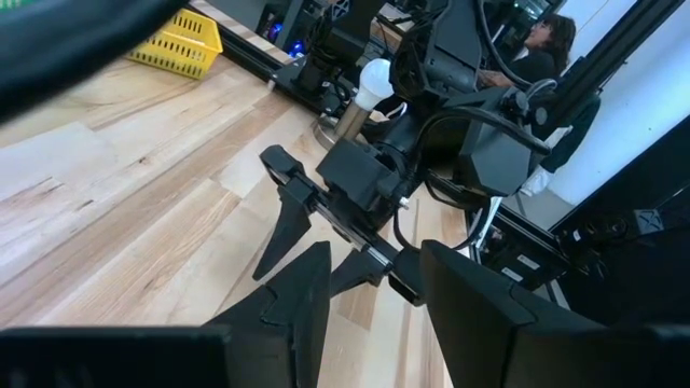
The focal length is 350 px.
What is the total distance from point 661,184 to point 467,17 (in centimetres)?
272.7

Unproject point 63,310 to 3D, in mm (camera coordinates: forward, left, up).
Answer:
(224, 184, -74)

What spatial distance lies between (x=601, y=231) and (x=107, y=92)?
0.80 metres

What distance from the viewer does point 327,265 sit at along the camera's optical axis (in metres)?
0.09

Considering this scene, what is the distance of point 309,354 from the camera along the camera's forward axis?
0.08 m

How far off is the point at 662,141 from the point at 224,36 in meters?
3.12

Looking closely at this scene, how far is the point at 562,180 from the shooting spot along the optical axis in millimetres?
3364

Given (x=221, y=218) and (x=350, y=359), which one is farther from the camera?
(x=221, y=218)

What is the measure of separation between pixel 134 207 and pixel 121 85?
19.8 cm

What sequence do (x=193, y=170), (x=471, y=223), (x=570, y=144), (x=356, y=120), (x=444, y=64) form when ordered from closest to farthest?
(x=444, y=64) < (x=193, y=170) < (x=356, y=120) < (x=471, y=223) < (x=570, y=144)

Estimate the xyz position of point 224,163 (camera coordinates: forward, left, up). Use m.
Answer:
(0.409, 0.143, 0.040)

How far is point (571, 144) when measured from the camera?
1.97 metres

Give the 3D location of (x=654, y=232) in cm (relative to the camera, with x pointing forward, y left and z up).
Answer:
(57.0, -50.8, -5.8)

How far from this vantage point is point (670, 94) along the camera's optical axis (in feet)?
9.45

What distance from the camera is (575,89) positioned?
513 millimetres

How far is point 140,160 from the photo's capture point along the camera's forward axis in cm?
34.7

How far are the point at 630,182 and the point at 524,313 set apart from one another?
3.20 m

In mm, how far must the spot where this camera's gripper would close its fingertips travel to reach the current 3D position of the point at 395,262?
160

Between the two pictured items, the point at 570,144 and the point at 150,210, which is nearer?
the point at 150,210

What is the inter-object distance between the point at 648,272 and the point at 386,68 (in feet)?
8.03

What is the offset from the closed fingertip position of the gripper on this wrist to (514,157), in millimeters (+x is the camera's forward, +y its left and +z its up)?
(127, -104, 46)

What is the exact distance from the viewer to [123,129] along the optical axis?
36.5 cm

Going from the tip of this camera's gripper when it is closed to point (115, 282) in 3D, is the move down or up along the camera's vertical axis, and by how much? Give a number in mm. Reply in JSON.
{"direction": "down", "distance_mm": 43}

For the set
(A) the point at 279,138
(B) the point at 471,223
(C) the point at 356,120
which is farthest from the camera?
(B) the point at 471,223

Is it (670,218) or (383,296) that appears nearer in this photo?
(383,296)

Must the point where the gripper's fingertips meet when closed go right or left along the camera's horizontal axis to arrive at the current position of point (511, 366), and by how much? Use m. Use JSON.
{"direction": "right", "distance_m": 0.018}

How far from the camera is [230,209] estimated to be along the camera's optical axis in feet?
1.18
